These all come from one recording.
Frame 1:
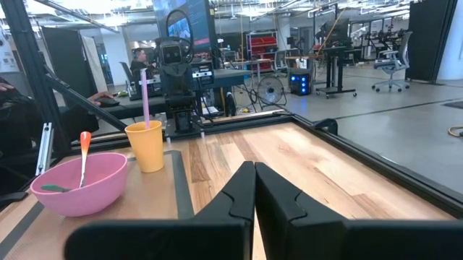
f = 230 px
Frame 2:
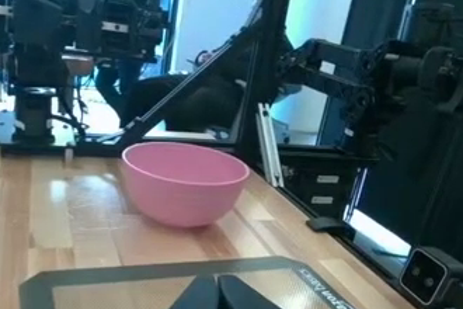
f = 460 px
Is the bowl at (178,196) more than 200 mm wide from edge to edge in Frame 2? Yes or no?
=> No.
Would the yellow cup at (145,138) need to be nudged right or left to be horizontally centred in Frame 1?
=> Right.
